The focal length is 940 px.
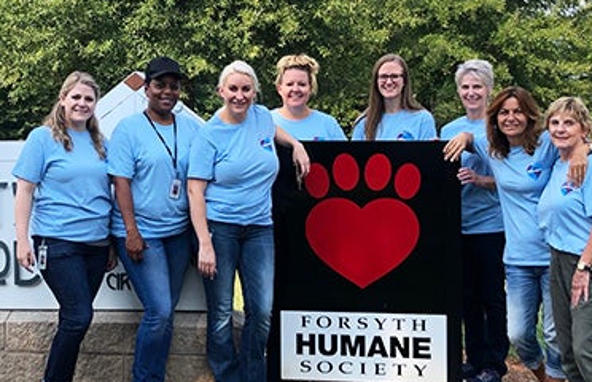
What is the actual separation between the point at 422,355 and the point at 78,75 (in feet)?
7.78

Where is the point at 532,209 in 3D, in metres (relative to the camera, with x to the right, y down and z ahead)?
(1.12, 0.09, 4.62)

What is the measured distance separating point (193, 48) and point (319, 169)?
41.4 feet

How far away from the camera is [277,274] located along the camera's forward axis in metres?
5.27

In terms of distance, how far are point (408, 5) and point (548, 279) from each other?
19.8m

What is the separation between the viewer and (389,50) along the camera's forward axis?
24873 millimetres

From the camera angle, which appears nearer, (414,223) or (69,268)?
(69,268)

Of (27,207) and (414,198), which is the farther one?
(414,198)

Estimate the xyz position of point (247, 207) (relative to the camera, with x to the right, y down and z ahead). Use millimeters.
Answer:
(-238, 82, 4605)

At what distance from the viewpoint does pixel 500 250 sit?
5.18 meters

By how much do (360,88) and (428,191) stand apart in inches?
644

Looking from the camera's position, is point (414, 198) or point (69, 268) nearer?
point (69, 268)

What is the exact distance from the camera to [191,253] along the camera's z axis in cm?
480

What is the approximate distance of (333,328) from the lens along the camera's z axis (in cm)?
524

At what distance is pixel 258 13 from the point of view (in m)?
16.8

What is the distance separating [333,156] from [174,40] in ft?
41.0

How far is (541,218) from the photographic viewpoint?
4.40m

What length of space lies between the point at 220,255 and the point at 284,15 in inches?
504

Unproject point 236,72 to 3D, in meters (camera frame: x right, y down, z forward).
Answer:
(-0.28, -0.56, 4.48)

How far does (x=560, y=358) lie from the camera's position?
177 inches

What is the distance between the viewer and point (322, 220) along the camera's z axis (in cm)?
523
